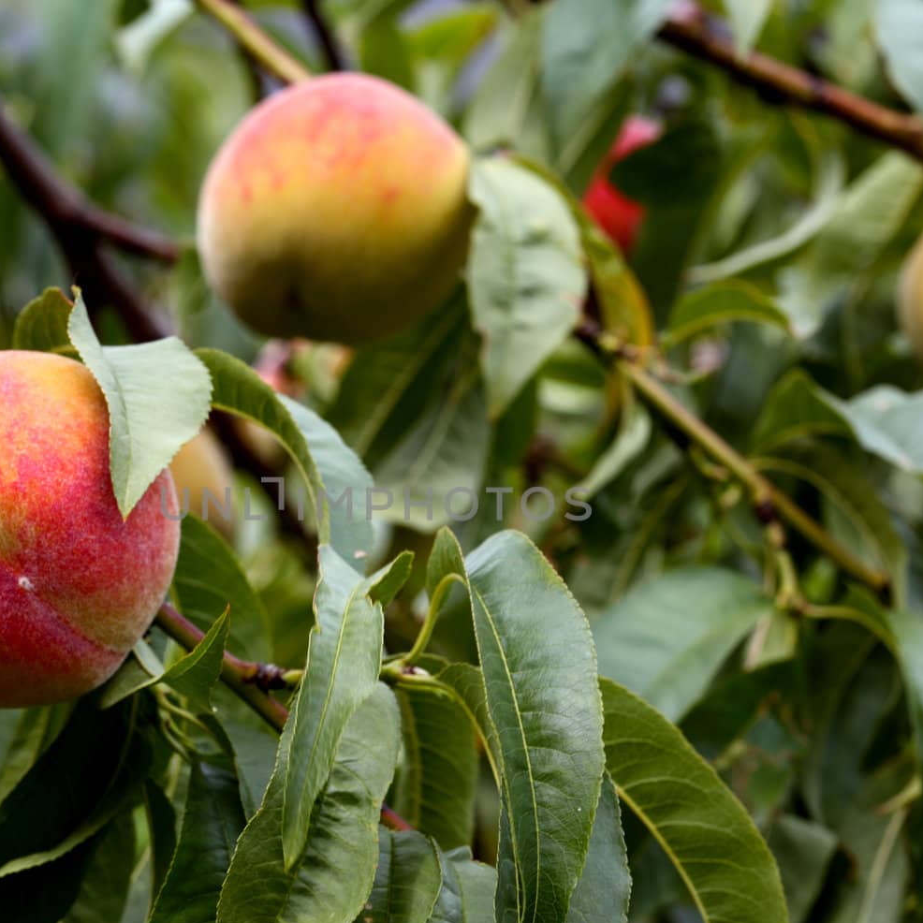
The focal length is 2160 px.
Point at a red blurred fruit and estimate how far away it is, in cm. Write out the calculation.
Position in the image: (608, 195)
Endpoints: (612, 241), (634, 117)
Apparent size = √((634 - 612)² + (241 - 117)²) = 126 px
True size ≈ 4.2 cm
Depth = focal length · true size / apparent size = 2160 · 4.2 / 126 = 72.0 cm
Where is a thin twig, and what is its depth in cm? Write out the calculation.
Position in the image: (729, 457)
Endpoints: (579, 329), (882, 592)
Apparent size = √((882 - 579)² + (592 - 329)²) = 401 px
True size ≈ 10.8 cm
Depth = focal length · true size / apparent size = 2160 · 10.8 / 401 = 58.2 cm
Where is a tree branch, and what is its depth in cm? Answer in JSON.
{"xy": [824, 97], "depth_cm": 67.5}
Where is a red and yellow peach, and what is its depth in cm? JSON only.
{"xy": [0, 531], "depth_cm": 39.3}
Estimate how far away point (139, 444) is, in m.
0.386
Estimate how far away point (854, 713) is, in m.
0.566
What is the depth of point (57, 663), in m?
0.398
